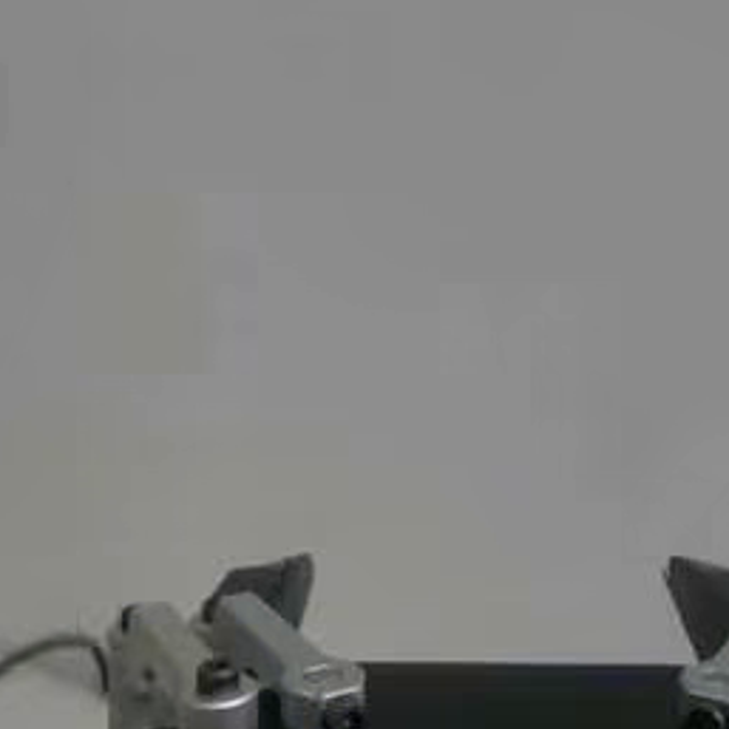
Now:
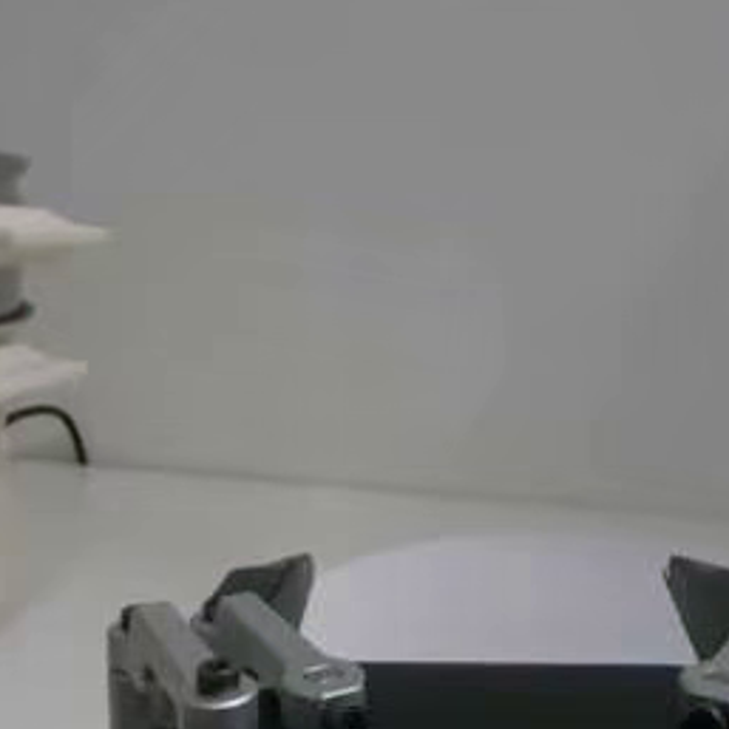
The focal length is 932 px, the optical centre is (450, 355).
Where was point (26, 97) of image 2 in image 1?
[104, 280]
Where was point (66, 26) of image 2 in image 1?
[155, 203]
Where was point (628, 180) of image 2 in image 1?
out of view
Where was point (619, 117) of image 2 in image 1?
out of view
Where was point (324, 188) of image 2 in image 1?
[429, 458]
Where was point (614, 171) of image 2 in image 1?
out of view
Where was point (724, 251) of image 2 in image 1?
out of view
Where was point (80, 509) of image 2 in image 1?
out of view
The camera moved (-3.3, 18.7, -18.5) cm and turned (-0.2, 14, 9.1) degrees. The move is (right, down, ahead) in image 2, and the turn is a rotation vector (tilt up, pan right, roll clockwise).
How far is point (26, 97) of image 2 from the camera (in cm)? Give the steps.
In image 1: (104, 280)
Lens distortion: small
Corrected for the turn = (104, 280) rotated by (0.2, -14, -9.1) degrees = (-196, 349)
Shift in y = 349 - 97 = 252 px
Pixels from centre = 349 - 355 = -6 px
Depth = (focal length * move down - pixels from centre * move ahead) / shift = (932 * 18.7 - (-6) * (-18.5)) / 252 = (17428.4 - 111) / 252 = 17317.4 / 252 = 68.7 cm
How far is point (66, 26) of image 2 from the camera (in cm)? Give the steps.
In image 1: (155, 203)
Lens distortion: small
Corrected for the turn = (155, 203) rotated by (0.2, -14, -9.1) degrees = (-146, 255)
Shift in y = 255 - 26 = 229 px
Pixels from centre = 255 - 355 = -100 px
Depth = (focal length * move down - pixels from centre * move ahead) / shift = (932 * 18.7 - (-100) * (-18.5)) / 229 = (17428.4 - 1850) / 229 = 15578.4 / 229 = 68.0 cm
